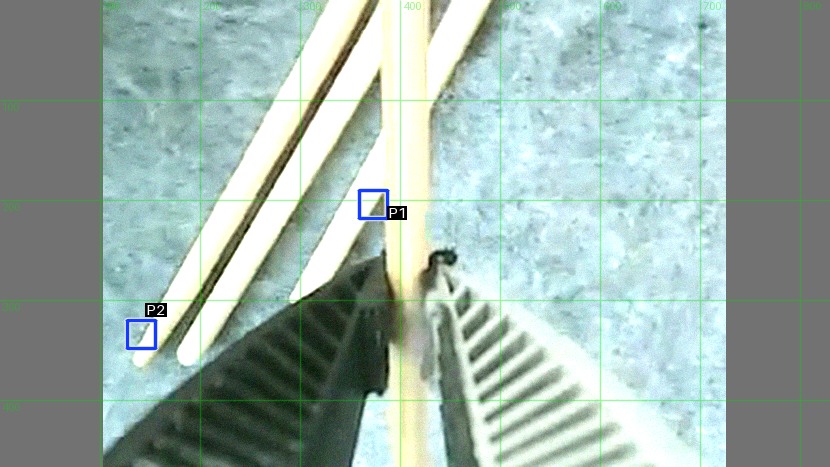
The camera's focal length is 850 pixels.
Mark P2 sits 194 millimeters from the camera.
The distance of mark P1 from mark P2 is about 65 millimeters.
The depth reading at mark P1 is 168 millimeters.
